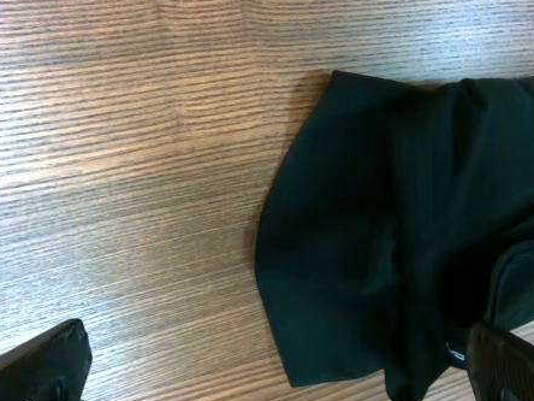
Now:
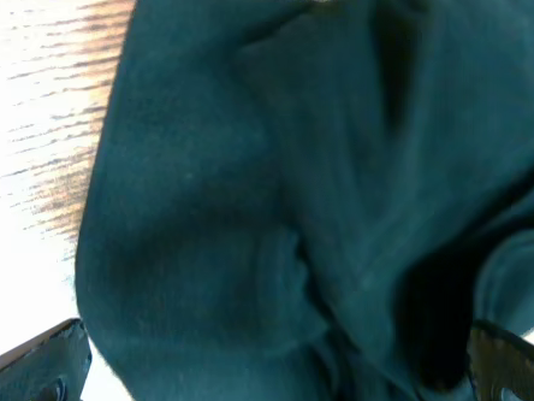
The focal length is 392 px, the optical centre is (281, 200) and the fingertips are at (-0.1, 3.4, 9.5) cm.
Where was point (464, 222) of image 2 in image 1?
[495, 229]
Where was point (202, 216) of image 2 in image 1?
[341, 203]
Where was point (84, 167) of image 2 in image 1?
[274, 166]
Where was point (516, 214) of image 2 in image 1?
[525, 229]
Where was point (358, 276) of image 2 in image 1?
[424, 250]
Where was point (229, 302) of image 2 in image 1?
[348, 255]
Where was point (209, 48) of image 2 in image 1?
[364, 109]
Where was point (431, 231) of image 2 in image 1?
[469, 231]
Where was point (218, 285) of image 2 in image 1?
[343, 244]
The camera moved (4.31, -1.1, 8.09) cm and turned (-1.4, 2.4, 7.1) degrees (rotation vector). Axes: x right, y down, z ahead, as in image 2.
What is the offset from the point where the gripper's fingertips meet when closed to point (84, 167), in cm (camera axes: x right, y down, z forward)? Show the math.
In image 1: (274, 166)
Lens distortion: small
Corrected for the turn = (274, 166) rotated by (1.4, -2.4, -7.1) degrees = (253, 158)
Parallax in x = 253 - 84 = 169 px
Pixels from centre = 253 - 281 = -28 px
Depth = (focal length * move right - pixels from centre * move ahead) / parallax = (392 * 4.31 - (-28) * 8.09) / 169 = (1689.52 - (-226.52)) / 169 = 1916.04 / 169 = 11.3 cm
Right of the camera = (x - centre x) * depth / focal length = (84 - 281) * 11.3 / 392 = -5.7 cm
Down from the camera = (y - centre y) * depth / focal length = (167 - 200) * 11.3 / 392 = -1.0 cm
Offset = (right, down, depth) - fingertips = (-5.7, -1.0, 11.3) - (-0.1, 3.4, 9.5) = (-5.6, -4.4, 1.8) cm
Is that point where the fingertips would close? no
